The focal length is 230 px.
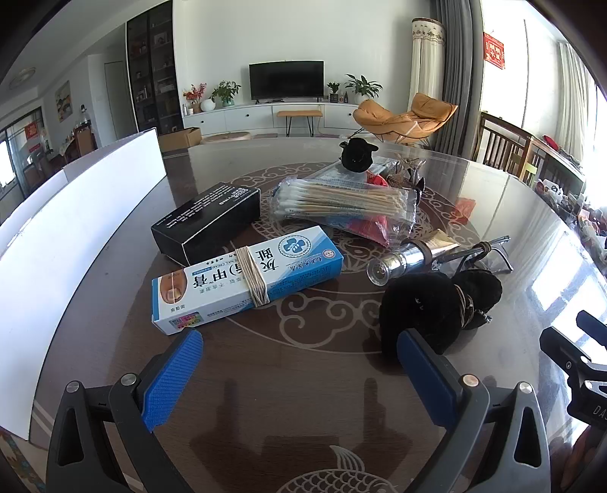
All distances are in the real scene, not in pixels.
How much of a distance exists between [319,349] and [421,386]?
0.255 ft

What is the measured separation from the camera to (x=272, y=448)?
100mm

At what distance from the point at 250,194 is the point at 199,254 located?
0.082 m

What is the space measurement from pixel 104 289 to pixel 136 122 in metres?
3.738

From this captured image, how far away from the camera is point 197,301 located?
0.477ft

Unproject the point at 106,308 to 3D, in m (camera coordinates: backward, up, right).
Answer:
(-0.169, -0.043, -0.186)

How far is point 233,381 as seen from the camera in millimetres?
131

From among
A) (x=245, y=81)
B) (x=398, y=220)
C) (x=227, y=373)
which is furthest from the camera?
(x=245, y=81)

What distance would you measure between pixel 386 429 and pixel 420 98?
4.783 feet

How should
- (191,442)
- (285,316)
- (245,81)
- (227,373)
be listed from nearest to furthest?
(191,442) → (227,373) → (285,316) → (245,81)

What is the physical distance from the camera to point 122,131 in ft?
7.935

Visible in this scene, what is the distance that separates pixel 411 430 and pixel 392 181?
29.6 cm

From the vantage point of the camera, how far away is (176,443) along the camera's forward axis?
0.097 m

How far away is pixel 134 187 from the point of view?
0.308 meters

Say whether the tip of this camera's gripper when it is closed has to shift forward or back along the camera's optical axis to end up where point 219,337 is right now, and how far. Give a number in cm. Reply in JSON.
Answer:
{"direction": "forward", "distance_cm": 2.4}

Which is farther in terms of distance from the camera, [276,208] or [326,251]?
[276,208]

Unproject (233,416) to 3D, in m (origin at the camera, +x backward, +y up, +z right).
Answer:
(-0.114, -0.090, -0.038)

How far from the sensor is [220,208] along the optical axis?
0.214 metres

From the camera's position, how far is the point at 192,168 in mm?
415

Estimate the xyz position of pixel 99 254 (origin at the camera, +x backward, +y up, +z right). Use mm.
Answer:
(-232, 13, -267)

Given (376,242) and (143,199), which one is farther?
(143,199)

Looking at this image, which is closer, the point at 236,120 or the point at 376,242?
the point at 376,242

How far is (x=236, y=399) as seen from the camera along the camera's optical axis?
12.3cm

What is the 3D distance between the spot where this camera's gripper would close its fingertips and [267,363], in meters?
0.036

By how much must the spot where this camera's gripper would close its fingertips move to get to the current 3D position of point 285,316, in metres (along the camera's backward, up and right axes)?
(-0.036, -0.003, -0.010)

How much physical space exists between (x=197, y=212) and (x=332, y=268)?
13.9 centimetres

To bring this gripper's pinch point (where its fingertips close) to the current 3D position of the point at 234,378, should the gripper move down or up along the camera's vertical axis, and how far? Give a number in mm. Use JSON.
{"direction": "down", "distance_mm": 37}
